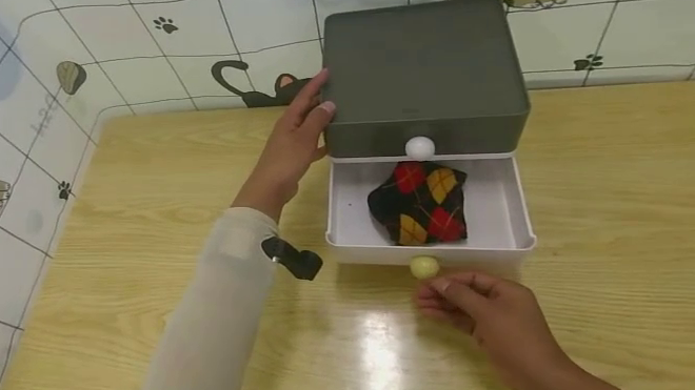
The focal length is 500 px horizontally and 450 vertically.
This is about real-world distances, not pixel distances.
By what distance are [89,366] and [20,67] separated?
0.454 meters

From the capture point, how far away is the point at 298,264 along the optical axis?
510mm

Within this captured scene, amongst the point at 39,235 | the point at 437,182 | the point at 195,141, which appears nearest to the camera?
the point at 437,182

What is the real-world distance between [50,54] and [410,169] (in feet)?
1.825

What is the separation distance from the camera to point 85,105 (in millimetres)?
757

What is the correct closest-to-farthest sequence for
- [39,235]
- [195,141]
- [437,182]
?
[437,182] < [39,235] < [195,141]

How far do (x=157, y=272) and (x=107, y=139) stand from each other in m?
0.308

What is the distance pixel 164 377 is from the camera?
400 millimetres

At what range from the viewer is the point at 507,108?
1.735ft

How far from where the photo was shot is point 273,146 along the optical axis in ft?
1.672

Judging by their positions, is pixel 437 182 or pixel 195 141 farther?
pixel 195 141

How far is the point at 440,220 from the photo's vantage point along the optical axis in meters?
0.575

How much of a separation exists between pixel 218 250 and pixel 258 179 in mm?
93

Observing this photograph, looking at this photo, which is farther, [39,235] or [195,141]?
[195,141]

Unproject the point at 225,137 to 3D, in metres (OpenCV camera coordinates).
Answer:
(-0.195, -0.103, 0.794)

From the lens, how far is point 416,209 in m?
0.583

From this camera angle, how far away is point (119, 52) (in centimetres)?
68.9

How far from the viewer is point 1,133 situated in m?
0.574

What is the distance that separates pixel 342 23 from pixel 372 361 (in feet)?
1.452

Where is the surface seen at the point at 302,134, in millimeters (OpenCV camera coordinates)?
(-45, -69, 511)

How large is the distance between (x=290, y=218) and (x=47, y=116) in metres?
0.402

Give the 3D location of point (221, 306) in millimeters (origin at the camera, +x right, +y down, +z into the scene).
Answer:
(-109, 109, 435)
